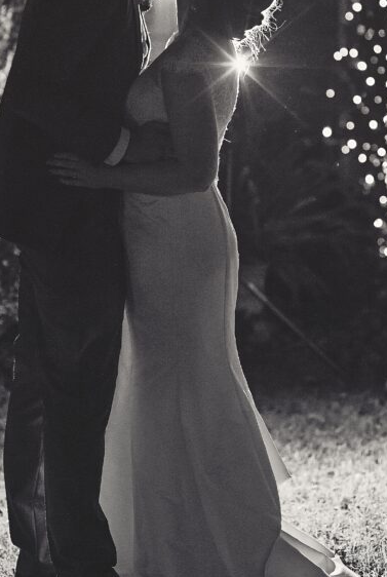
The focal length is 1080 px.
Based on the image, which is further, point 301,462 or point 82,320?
point 301,462

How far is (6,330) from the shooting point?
7.39 meters

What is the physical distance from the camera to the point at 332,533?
4420 millimetres

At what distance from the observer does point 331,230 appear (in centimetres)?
849

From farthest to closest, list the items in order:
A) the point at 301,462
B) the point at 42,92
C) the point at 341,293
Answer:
the point at 341,293
the point at 301,462
the point at 42,92

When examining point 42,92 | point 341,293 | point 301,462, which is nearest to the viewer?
point 42,92

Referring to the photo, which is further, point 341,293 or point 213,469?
point 341,293

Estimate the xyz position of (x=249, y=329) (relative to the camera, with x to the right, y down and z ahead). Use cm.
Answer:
(42, 30, 800)

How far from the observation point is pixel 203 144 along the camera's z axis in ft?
10.7

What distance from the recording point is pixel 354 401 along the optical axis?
270 inches

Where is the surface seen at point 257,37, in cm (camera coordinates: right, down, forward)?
(23, -90, 383)

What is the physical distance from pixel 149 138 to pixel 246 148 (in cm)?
530

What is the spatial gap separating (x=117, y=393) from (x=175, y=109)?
1019 mm

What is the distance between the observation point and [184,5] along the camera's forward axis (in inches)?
139

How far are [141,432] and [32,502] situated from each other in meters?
0.56

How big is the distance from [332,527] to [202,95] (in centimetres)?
209

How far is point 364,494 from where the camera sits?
4966 millimetres

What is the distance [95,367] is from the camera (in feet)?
11.0

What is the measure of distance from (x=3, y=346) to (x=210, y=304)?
4.40 meters

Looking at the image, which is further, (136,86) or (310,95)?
(310,95)

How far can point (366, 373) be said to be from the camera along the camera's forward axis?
24.4 feet

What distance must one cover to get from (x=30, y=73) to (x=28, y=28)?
0.15m

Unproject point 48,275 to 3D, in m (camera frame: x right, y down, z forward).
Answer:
(-0.45, -0.04, 3.31)
